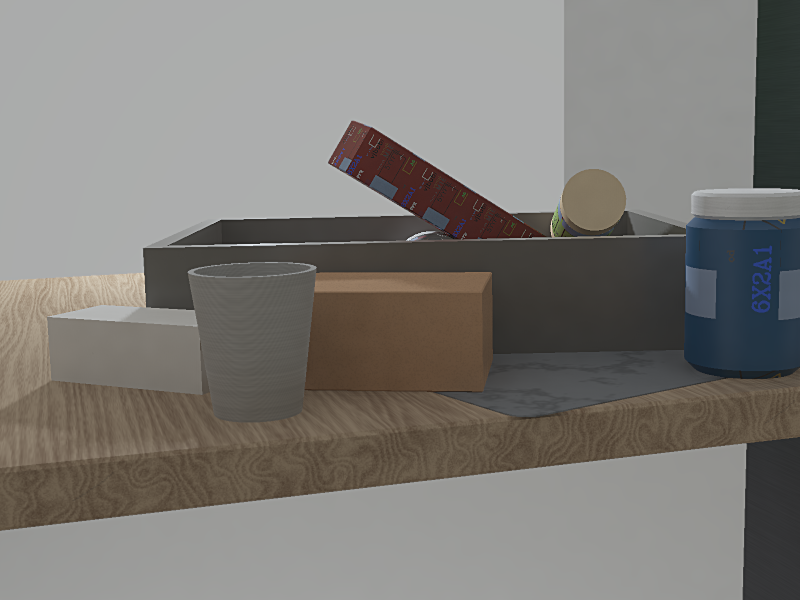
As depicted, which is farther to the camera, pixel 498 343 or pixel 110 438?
pixel 498 343

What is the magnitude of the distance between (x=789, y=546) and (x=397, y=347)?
1.005m

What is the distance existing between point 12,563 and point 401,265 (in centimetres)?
208.3

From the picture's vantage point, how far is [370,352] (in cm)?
62.0

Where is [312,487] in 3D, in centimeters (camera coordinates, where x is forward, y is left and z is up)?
(53.6, 4.3, -9.2)

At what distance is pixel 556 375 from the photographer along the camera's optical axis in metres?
0.654

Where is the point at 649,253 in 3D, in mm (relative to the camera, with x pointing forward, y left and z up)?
(713, -162, 30)

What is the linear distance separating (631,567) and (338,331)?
193.9cm

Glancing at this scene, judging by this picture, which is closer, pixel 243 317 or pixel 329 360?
pixel 243 317

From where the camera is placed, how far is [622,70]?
547.1cm

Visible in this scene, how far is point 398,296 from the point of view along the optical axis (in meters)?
0.613

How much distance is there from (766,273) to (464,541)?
6.686 ft

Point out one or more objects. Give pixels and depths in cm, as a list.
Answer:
- box [401, 332]: 61.5 cm
- block [128, 348]: 64.5 cm

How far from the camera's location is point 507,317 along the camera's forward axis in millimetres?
719

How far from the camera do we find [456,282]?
64.5 cm

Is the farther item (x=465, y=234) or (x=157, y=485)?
(x=465, y=234)

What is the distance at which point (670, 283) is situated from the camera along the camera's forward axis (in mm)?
716

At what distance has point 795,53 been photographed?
1.358m
